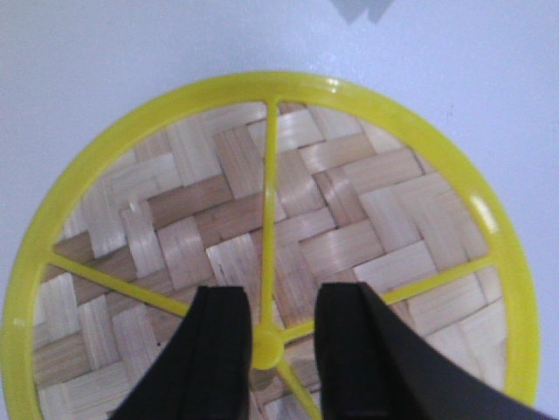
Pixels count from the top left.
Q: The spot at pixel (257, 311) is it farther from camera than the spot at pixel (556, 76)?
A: No.
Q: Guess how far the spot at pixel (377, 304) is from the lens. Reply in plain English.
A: 4.3in from the camera.
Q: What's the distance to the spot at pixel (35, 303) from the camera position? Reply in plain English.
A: It's 6.8in away.
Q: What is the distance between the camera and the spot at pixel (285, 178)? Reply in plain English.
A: Roughly 7.0in from the viewpoint.
